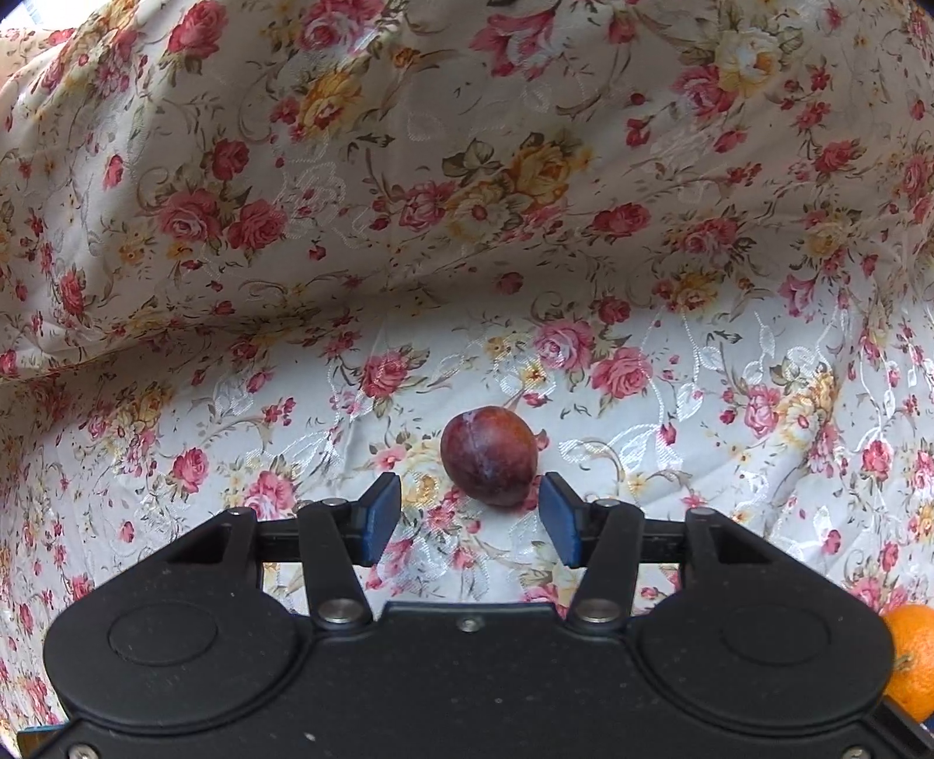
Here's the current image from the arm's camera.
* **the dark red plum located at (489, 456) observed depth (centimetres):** 15.6
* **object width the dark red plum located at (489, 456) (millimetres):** 39
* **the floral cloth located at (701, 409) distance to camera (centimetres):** 18.3
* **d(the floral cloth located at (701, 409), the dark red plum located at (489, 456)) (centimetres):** 10.5
